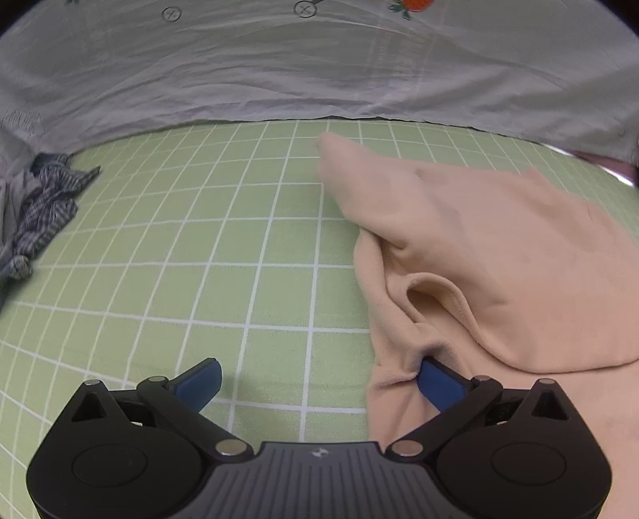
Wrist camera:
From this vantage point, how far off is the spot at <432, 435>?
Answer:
2.6 in
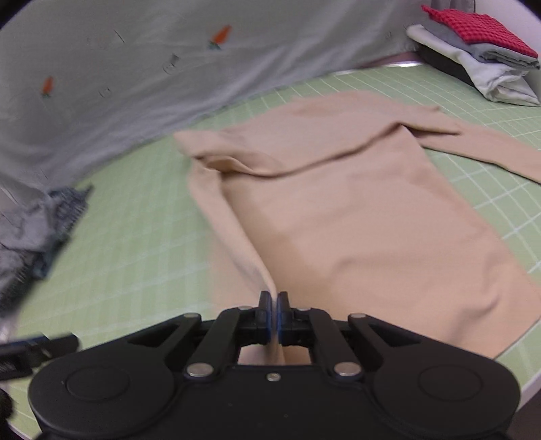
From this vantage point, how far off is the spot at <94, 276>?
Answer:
12.0 in
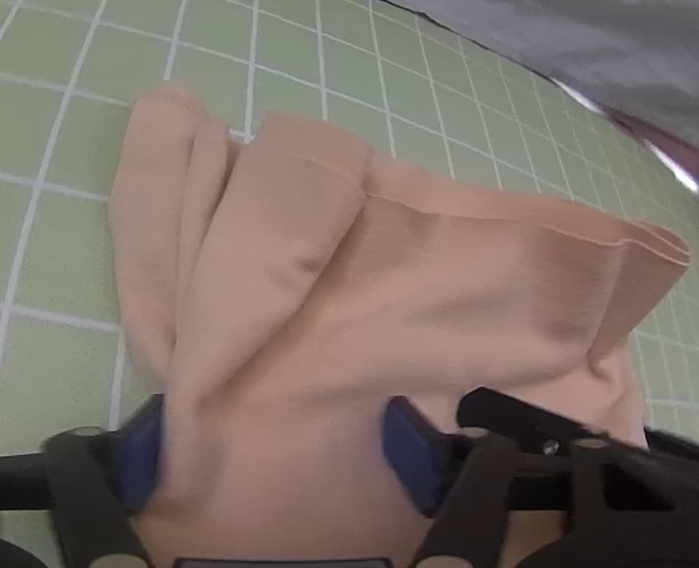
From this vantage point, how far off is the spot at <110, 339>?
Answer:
6.3 in
